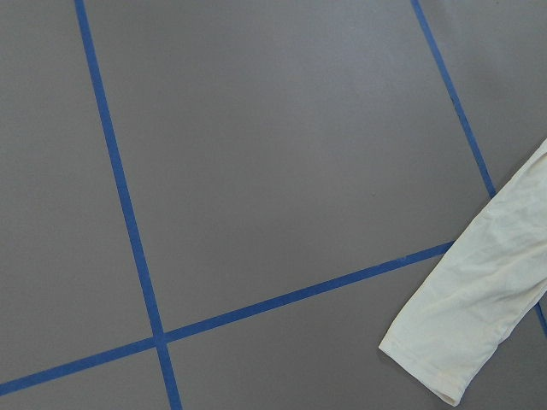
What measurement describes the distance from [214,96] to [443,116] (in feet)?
0.888

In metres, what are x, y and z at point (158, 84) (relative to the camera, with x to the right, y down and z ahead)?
(-0.125, -0.133, 0.431)

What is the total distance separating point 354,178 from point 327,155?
0.039 metres

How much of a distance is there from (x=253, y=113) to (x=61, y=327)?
288 millimetres

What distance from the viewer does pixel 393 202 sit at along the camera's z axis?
1.455ft

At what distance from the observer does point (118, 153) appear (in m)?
0.410

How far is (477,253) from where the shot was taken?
44.1 cm

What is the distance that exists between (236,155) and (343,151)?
12.0 centimetres

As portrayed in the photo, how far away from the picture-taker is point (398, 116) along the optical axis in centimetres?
46.7

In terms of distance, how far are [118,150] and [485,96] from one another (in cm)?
43.7

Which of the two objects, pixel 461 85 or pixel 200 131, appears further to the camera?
pixel 461 85

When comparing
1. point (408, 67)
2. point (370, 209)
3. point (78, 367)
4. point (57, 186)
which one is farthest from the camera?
point (408, 67)

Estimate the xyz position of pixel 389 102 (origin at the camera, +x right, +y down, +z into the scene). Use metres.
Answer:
(0.136, -0.123, 0.469)

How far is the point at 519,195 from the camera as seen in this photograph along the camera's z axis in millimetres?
466

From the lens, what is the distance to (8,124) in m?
0.399

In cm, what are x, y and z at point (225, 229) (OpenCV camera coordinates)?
(-5.0, 2.3, 41.0)

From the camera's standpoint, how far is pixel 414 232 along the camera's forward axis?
440 millimetres

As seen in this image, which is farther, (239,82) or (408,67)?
(408,67)

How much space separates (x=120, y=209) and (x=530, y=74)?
0.526m

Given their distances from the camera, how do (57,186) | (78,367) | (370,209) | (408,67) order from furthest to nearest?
(408,67) > (370,209) > (57,186) > (78,367)

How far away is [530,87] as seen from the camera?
1.656ft

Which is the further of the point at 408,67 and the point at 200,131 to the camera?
the point at 408,67

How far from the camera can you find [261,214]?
41.9 cm
